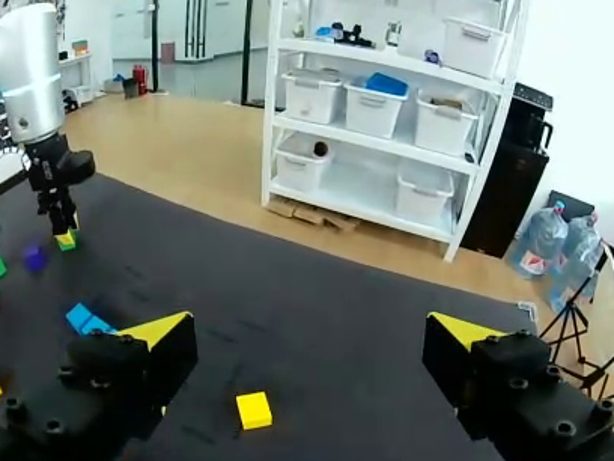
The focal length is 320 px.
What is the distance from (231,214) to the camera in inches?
72.87

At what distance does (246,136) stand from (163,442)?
9.093 ft

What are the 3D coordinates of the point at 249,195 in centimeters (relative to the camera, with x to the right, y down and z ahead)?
(-37.4, -22.5, 202.1)

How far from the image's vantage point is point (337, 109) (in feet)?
5.057

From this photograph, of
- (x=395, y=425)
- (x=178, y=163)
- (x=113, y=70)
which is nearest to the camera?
(x=395, y=425)

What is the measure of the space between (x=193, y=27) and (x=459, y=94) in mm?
3260

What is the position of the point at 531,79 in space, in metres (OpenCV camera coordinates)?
(1.361, -0.892, 1.403)

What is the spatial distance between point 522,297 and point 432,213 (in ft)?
2.396

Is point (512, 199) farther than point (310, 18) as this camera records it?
No

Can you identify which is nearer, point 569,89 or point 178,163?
point 569,89

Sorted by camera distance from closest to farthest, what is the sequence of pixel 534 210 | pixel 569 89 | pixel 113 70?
pixel 569 89 < pixel 534 210 < pixel 113 70

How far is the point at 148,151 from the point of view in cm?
242.4

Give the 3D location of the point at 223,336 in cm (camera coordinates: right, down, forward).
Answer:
(-10.6, 13.6, 38.0)

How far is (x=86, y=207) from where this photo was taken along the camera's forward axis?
1.800ft

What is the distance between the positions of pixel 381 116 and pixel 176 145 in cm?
188.5

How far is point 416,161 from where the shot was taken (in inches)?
66.11

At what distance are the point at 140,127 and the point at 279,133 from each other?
192.9cm

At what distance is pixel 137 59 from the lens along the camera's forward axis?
3.560 meters

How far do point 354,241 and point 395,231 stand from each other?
28.5cm

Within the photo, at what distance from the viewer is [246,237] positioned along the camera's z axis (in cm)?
53.7

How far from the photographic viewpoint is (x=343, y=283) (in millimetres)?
473

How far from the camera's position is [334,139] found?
168.3 cm

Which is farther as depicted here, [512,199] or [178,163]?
[178,163]
